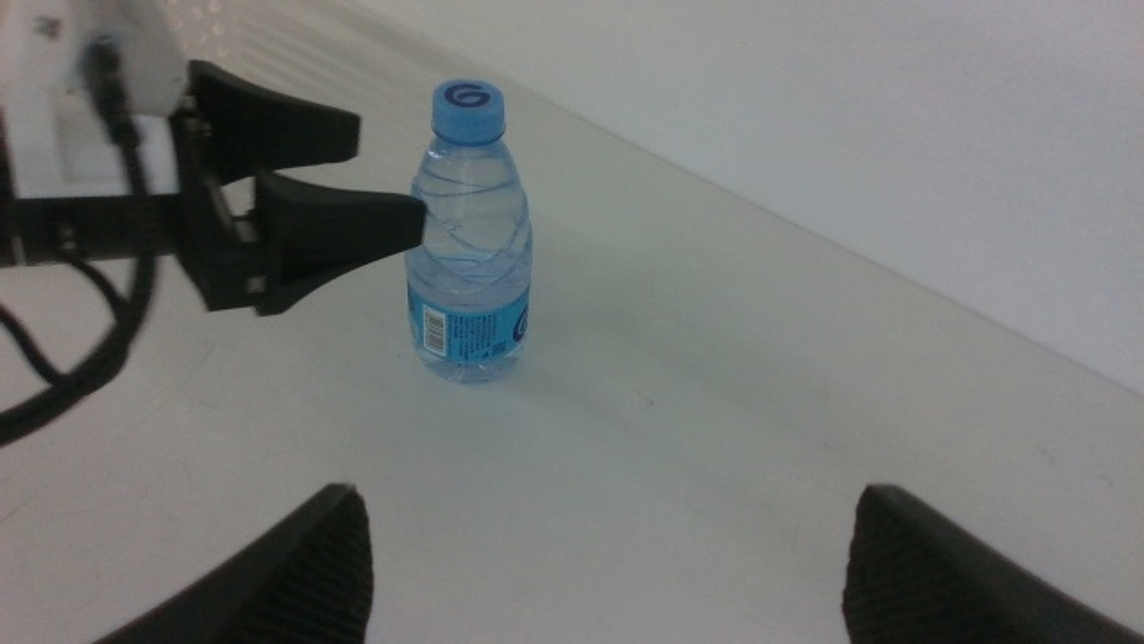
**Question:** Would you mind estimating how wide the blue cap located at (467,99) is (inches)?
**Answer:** My estimate is 1.2 inches.

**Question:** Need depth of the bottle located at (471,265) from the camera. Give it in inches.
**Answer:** Depth: 15.3 inches.

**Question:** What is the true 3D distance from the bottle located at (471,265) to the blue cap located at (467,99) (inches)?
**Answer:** Around 3.1 inches, point to point.

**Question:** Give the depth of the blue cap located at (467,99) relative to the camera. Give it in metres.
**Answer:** Maybe 0.347 metres.

